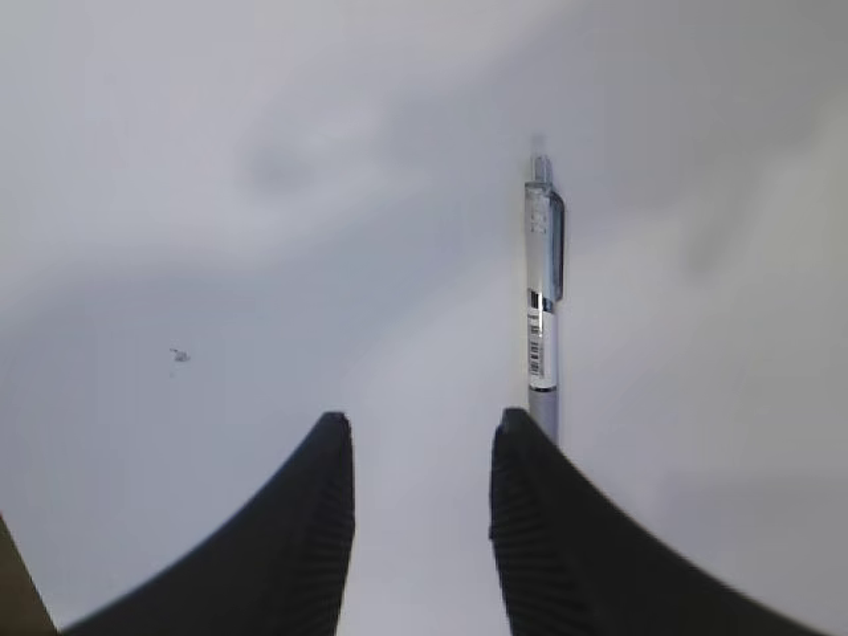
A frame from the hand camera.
Is the pen @ column 543, row 310 right of the gripper or left of it?
(A) right
(B) left
=> A
How much reach is still needed along the approach axis to get level with the pen @ column 543, row 310?
(A) 21.0cm
(B) 13.6cm
=> B
